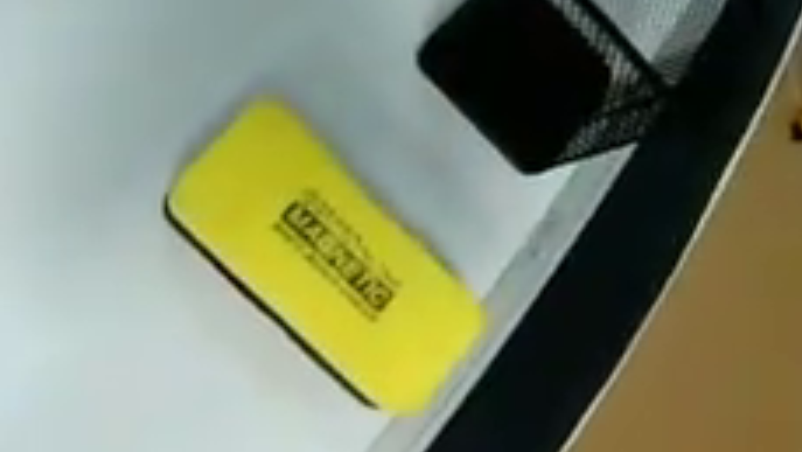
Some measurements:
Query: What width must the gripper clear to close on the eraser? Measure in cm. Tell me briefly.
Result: roughly 5.1 cm
